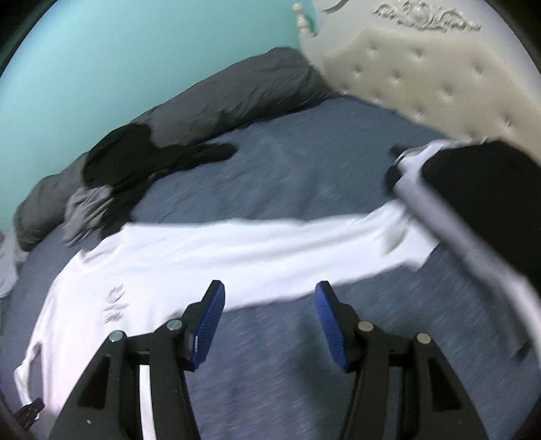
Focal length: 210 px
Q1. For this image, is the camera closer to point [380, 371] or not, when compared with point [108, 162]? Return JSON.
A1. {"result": true}

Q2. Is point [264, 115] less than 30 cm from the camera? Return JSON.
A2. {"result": false}

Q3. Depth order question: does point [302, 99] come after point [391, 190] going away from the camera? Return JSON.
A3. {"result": true}

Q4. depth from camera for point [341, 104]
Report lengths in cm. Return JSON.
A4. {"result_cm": 65.5}

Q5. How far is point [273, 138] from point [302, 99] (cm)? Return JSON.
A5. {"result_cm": 25.8}

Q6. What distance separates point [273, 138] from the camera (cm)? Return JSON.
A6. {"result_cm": 59.1}

